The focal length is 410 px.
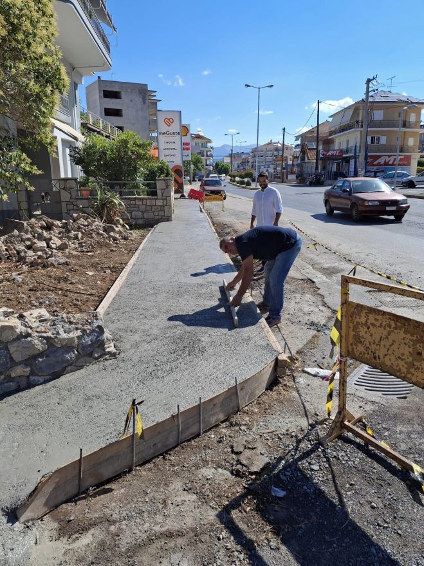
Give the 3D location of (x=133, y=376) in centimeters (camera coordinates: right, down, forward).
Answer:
(-74, 88, 386)

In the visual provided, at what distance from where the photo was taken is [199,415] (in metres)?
3.27

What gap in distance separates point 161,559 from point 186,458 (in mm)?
844

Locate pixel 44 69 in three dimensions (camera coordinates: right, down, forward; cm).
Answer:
(-242, -308, 591)

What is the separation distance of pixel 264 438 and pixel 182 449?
2.10ft

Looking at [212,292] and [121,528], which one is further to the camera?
[212,292]

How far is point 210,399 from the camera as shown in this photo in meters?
3.34

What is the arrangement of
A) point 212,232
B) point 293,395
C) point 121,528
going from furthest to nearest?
point 212,232 > point 293,395 > point 121,528

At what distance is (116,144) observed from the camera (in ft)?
48.9

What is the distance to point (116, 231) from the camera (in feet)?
37.0

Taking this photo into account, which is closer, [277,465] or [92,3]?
[277,465]

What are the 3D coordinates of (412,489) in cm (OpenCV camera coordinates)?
(129, 133, 264)

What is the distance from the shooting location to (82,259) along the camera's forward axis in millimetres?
8352

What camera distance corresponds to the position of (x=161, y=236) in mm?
11734

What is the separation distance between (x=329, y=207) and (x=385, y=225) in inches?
141

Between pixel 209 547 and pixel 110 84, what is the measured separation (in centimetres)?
5794

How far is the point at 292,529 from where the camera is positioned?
7.79 ft

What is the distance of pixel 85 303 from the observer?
225 inches

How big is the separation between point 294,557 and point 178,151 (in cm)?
2422

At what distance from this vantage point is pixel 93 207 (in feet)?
42.9

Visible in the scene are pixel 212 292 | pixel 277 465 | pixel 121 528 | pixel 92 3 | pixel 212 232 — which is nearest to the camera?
pixel 121 528

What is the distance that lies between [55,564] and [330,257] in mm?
8399

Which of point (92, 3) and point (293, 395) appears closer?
point (293, 395)
